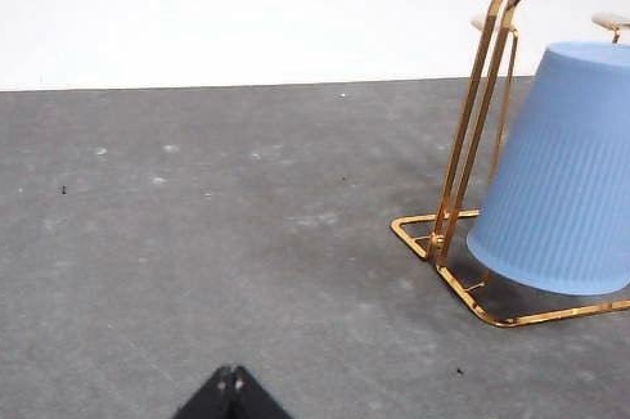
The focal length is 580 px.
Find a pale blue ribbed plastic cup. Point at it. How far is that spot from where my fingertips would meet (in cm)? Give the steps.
Where the fingertips would meet: at (230, 385), depth ≈ 13.3 cm
Pale blue ribbed plastic cup: at (553, 225), depth ≈ 29.1 cm
Ahead = object depth - fingertip depth = 29.1 - 13.3 = 15.8 cm
Right of the fingertips ≈ 16.0 cm
Down from the fingertips ≈ -4.8 cm
Distance = √(ahead² + right² + down²) = √(15.8² + 16.0² + (-4.8)²) = 23.0 cm
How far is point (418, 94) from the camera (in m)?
0.719
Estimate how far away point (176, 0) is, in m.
0.685
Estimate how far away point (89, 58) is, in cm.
70.8
